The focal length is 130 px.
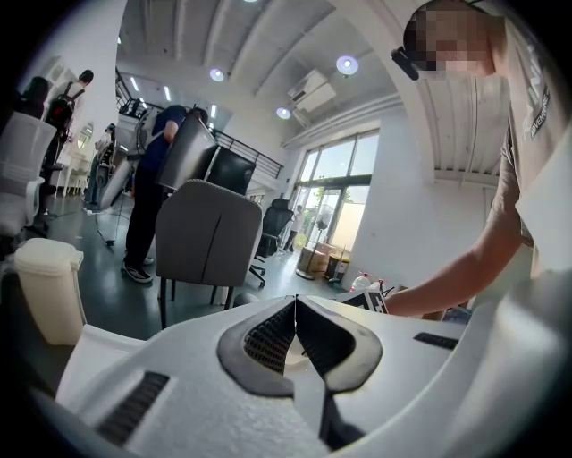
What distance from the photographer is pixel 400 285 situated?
178.6 cm

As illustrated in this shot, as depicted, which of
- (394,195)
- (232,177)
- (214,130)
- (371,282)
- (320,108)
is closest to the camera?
(232,177)

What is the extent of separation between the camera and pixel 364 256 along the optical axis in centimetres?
246.0

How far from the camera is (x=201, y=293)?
97.3 centimetres

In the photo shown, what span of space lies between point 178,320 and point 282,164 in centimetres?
673.3

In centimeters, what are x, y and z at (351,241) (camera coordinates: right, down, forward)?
(147.2, 28.4, 301.8)

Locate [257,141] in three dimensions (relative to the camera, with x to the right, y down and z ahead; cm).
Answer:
(-141.8, -394.8, 541.2)

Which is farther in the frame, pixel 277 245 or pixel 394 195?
pixel 394 195

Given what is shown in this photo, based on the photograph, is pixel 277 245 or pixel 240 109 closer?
pixel 277 245

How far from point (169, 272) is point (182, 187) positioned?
333mm

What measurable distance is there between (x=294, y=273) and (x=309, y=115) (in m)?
5.986

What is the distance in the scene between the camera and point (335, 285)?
237.8 cm

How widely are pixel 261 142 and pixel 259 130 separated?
24.24 inches

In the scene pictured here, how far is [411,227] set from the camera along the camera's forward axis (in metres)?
1.884

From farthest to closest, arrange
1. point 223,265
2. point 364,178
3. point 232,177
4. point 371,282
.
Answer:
point 364,178 → point 371,282 → point 232,177 → point 223,265

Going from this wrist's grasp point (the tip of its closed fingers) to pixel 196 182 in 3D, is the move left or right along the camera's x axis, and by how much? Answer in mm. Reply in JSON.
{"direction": "left", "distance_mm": 297}

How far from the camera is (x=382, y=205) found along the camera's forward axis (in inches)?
94.65

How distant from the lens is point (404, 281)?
1.770 m

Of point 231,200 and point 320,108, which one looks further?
point 320,108

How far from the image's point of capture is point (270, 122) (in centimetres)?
539.9

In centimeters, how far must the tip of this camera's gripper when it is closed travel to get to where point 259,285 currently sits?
159.5

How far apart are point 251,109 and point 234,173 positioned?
20.920 feet

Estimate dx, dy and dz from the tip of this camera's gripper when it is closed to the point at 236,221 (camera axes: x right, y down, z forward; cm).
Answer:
(-20.2, -8.2, 36.7)

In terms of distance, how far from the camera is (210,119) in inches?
196.14

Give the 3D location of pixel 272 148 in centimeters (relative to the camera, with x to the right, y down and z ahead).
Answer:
(-80.8, -383.1, 580.3)

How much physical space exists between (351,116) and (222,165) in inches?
172.25

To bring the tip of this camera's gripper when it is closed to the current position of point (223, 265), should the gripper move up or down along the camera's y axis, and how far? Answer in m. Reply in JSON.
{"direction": "down", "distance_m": 0.095}
